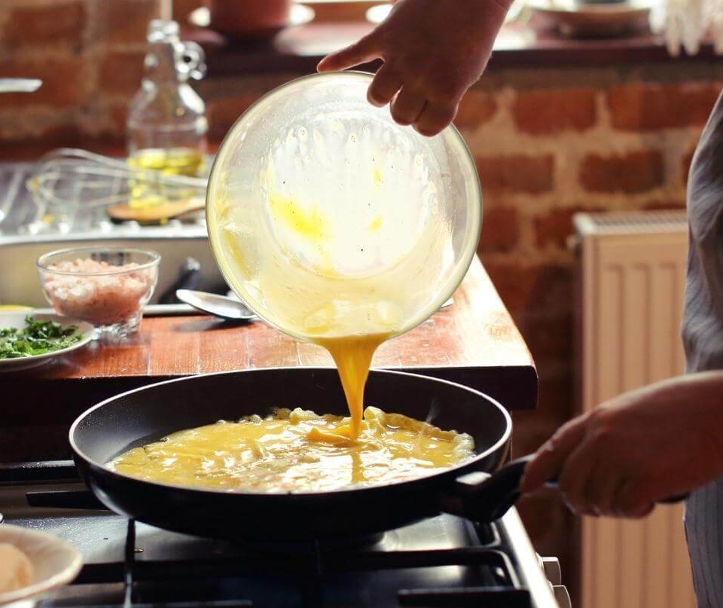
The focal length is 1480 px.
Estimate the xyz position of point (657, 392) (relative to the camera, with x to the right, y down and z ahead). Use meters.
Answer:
(0.21, 0.06, 1.02)

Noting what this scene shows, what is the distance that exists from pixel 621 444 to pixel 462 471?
0.20 metres

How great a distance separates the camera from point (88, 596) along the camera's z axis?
3.70 feet

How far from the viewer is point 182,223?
7.78ft

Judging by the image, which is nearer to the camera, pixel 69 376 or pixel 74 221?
pixel 69 376

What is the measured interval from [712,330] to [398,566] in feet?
1.08

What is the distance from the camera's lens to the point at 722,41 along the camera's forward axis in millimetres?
2721

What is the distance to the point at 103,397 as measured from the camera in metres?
1.66

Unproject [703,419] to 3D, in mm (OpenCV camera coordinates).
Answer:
(232, 78, 993)

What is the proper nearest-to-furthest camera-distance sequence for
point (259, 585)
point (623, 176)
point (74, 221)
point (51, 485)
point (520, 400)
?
point (259, 585)
point (51, 485)
point (520, 400)
point (74, 221)
point (623, 176)

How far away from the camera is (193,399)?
57.8 inches

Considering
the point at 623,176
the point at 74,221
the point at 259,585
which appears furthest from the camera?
the point at 623,176

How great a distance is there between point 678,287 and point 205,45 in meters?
0.99

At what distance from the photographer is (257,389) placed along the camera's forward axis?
1.49m

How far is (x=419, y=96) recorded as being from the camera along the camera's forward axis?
129cm

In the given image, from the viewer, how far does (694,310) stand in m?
1.28

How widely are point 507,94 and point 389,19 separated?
153 cm

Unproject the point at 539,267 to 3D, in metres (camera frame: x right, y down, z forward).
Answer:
(0.35, -0.07, 2.88)

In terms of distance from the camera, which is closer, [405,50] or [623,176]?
[405,50]

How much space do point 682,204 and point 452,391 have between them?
60.6 inches

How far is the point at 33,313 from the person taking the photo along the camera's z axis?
6.06 ft

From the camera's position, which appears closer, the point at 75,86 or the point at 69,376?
the point at 69,376

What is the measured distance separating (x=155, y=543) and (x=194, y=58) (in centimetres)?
151
